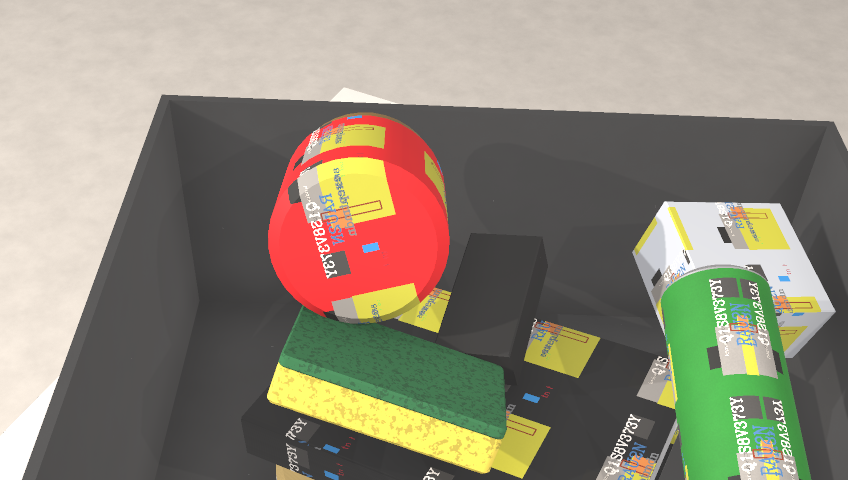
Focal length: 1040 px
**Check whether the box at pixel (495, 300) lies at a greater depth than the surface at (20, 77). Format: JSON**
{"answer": false}

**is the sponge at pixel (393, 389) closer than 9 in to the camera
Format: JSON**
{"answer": false}

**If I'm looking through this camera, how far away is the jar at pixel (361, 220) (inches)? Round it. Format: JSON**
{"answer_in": 20}

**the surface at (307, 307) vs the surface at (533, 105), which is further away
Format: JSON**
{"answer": "surface at (533, 105)"}

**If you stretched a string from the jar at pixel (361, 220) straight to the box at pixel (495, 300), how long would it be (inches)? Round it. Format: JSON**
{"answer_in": 4}

